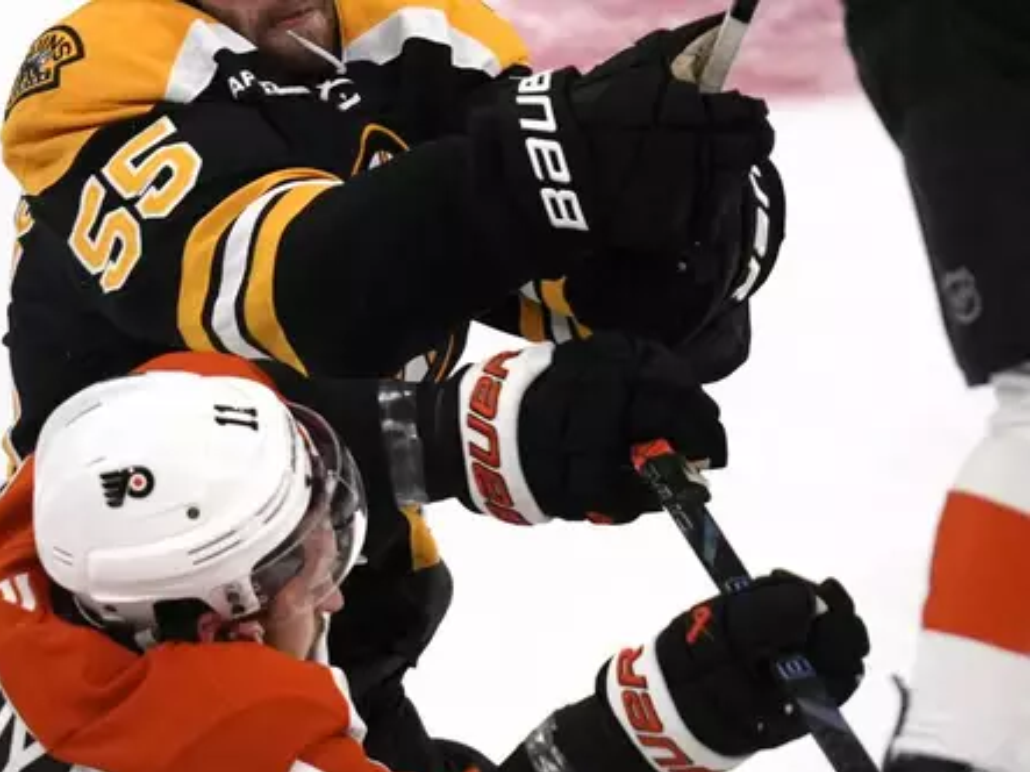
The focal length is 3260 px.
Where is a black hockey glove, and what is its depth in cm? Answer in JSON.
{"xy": [619, 152], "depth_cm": 316.0}
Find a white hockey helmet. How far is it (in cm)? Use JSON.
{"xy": [191, 498], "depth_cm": 303.4}
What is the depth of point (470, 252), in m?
3.346
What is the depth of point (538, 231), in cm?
326.1
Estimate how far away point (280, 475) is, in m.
3.095
